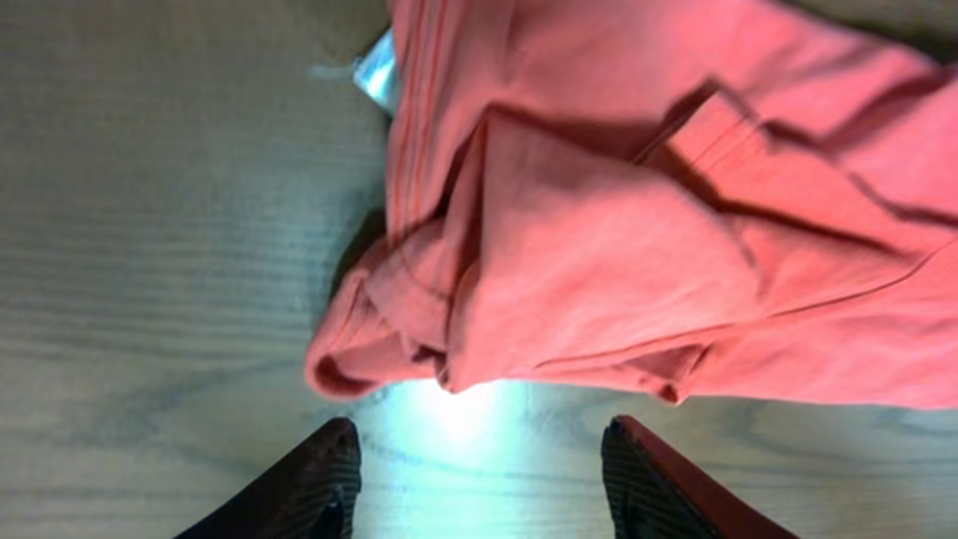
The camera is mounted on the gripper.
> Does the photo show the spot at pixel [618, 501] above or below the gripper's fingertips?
below
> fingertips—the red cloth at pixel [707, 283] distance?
4.7 inches
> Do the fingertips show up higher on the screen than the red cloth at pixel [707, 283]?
no
